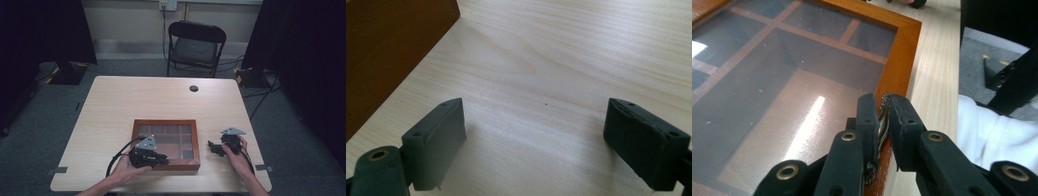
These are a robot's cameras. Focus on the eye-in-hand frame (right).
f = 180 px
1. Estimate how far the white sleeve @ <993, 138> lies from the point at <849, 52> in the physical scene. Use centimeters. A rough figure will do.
Approximately 25 cm
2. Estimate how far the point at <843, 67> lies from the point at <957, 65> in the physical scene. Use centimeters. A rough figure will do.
Approximately 18 cm
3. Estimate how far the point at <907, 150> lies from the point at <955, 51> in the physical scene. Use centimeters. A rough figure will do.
Approximately 25 cm
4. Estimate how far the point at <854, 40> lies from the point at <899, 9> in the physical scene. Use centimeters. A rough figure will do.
Approximately 16 cm
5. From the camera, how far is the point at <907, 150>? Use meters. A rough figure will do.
Approximately 0.08 m
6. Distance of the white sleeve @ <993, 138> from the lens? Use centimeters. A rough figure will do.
Approximately 26 cm
